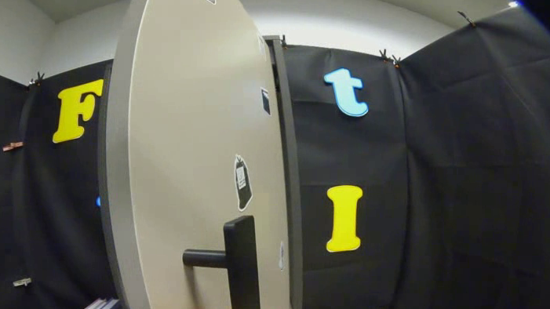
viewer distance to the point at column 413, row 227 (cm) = 102.1
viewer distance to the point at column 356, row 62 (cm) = 117.5
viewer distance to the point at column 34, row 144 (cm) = 74.8
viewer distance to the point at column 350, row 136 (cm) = 108.3
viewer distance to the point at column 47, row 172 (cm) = 73.9
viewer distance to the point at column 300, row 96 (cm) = 107.5
